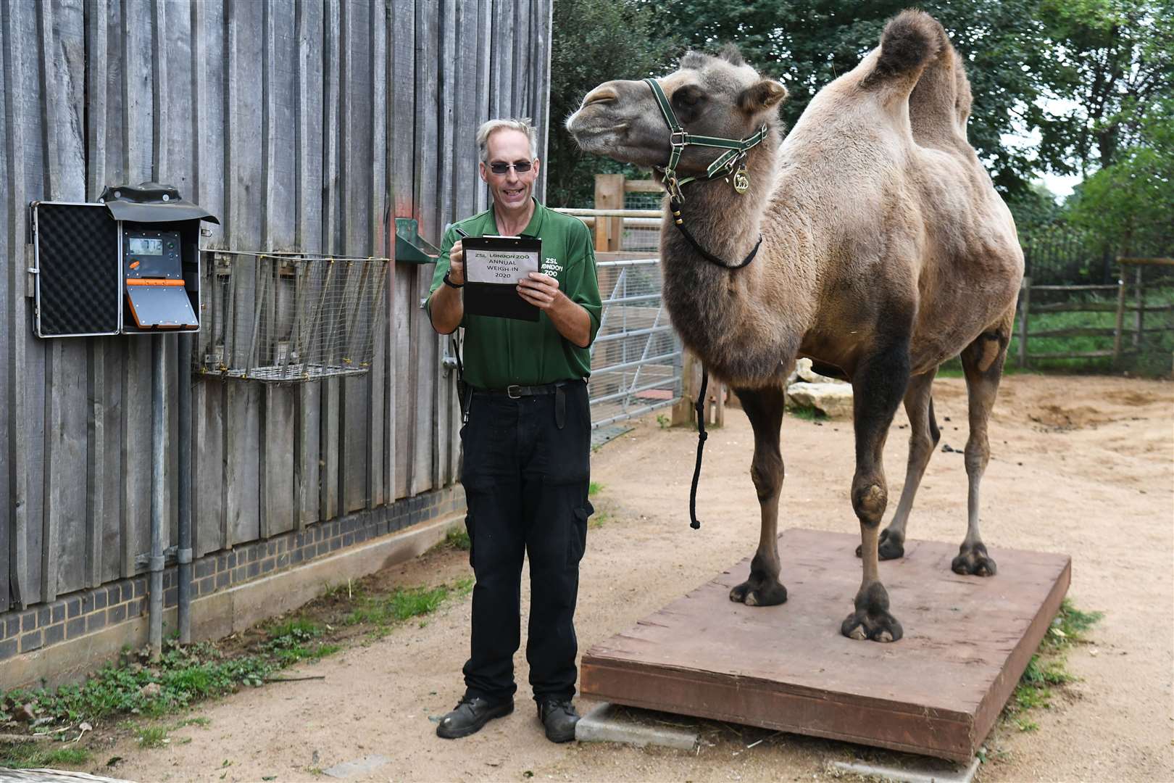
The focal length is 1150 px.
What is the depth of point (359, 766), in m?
4.20
